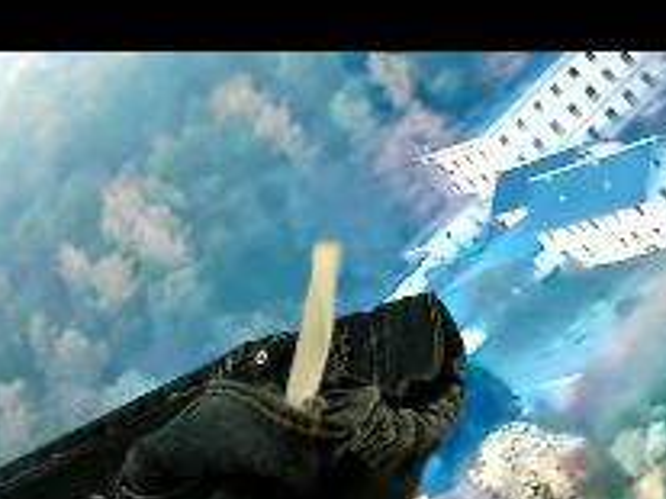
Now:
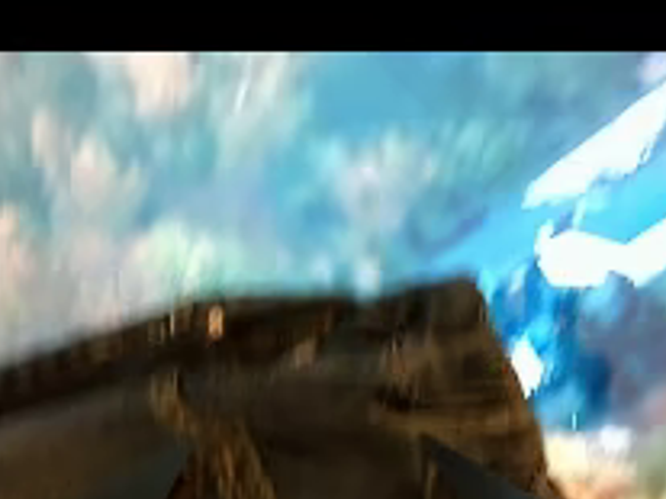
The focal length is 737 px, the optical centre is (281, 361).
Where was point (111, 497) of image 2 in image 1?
on the gripper
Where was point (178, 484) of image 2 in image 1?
on the gripper
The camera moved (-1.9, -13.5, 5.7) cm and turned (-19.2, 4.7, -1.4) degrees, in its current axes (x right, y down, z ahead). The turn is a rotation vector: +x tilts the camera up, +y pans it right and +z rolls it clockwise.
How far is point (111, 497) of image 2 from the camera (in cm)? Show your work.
Same point in image 1: it moves with the camera, so can't triangulate
Estimated depth ≈ 13.5 cm
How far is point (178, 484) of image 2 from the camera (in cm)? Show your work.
Same point in image 1: it moves with the camera, so can't triangulate
Estimated depth ≈ 14.4 cm
